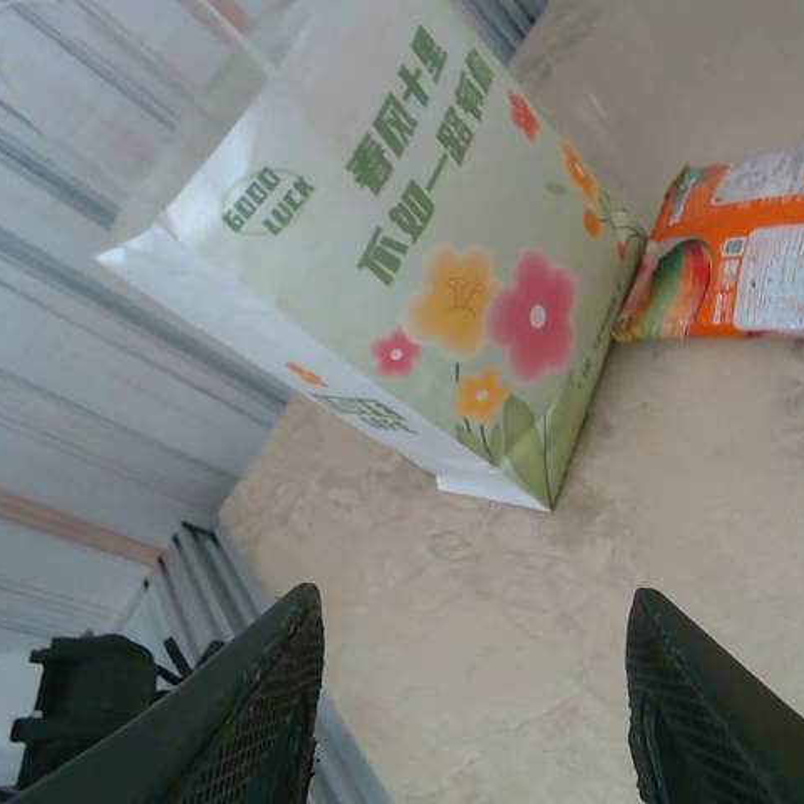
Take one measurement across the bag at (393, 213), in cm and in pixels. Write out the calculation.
Actual span ~ 28.2 cm
Opposite edges: (210, 92), (606, 353)
Span in the image = sqrt((606 - 210)**2 + (353 - 92)**2) = 474 px
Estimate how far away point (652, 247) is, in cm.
41.9
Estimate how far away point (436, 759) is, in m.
0.37
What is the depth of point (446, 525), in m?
0.46
